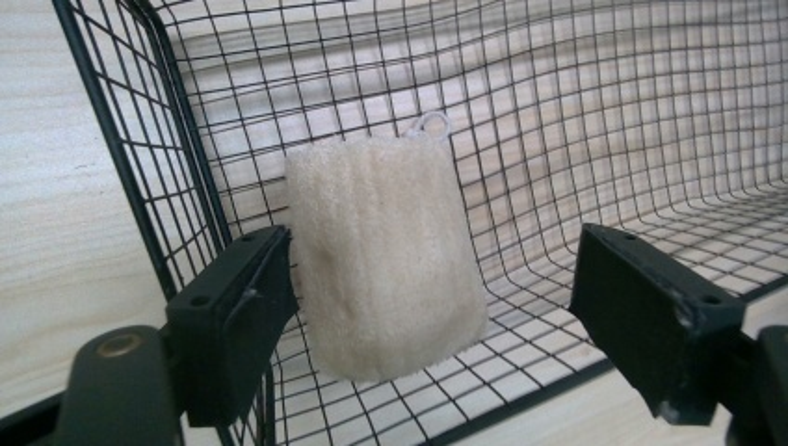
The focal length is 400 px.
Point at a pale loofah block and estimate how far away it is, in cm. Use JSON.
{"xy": [394, 309], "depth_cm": 12.3}
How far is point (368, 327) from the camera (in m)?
0.123
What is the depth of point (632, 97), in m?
0.224
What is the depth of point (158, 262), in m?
0.084
